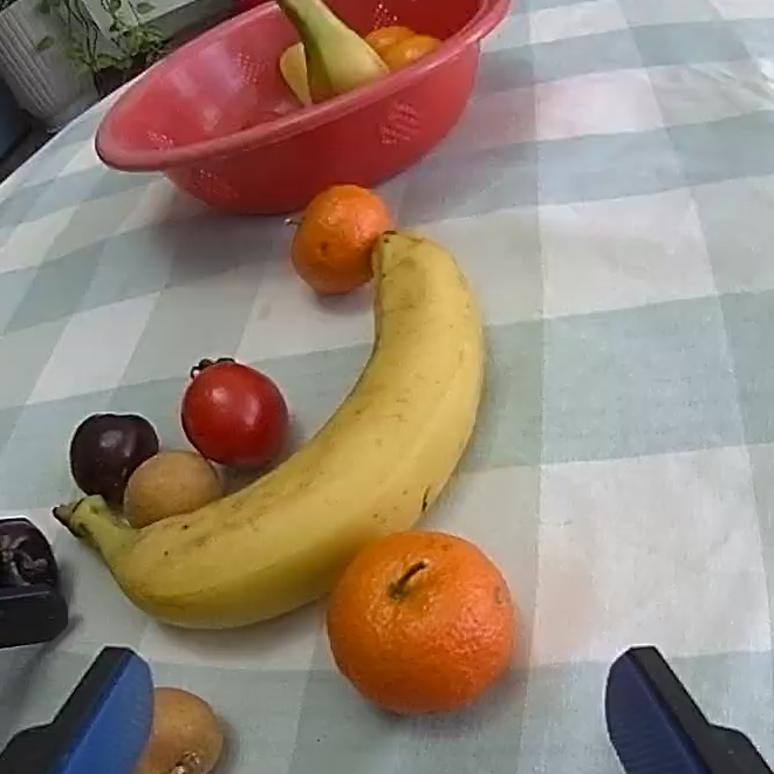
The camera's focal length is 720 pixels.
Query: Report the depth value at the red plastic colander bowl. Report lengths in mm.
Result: Approximately 341 millimeters.
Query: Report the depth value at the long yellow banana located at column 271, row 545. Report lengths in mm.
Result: Approximately 160 millimeters.
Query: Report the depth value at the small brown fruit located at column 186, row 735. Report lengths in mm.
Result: Approximately 147 millimeters.
